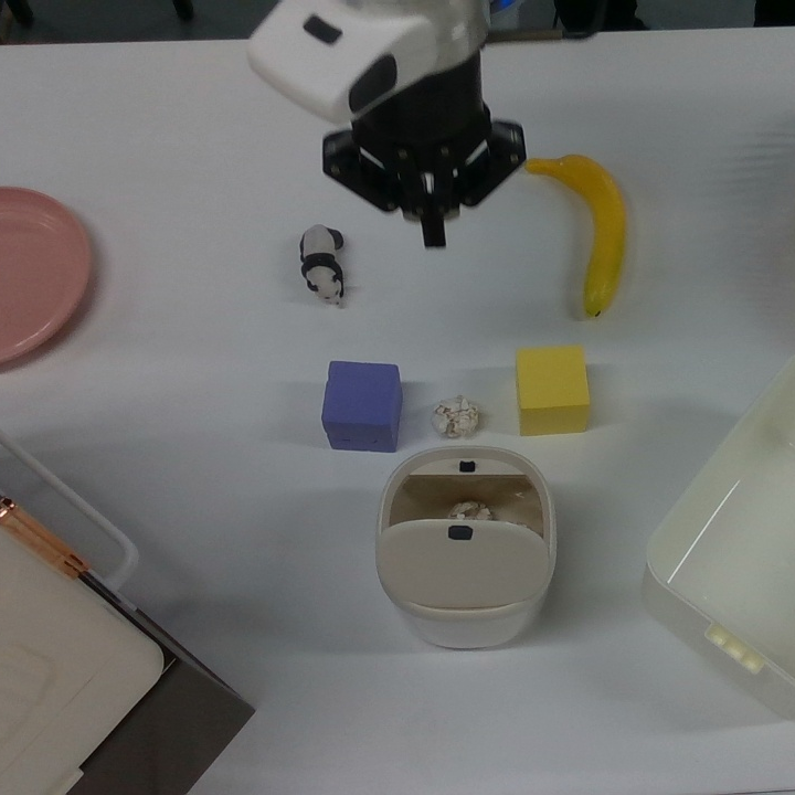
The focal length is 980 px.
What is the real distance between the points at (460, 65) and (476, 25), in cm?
2.9
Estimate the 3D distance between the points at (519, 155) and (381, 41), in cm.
15.2
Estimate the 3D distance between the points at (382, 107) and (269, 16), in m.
0.076
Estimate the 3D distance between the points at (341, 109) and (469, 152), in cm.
13.8
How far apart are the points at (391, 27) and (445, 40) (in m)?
0.033
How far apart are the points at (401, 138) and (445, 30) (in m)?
0.080
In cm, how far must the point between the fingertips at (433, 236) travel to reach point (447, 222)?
2.6
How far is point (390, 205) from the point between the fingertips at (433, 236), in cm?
5.8
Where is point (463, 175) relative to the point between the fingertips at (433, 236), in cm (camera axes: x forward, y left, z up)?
-4.3, -2.4, 3.3
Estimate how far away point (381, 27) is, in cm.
47.0
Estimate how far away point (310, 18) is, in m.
0.478
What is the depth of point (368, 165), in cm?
62.4
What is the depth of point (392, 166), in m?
0.594
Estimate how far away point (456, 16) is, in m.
0.484
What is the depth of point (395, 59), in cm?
48.1
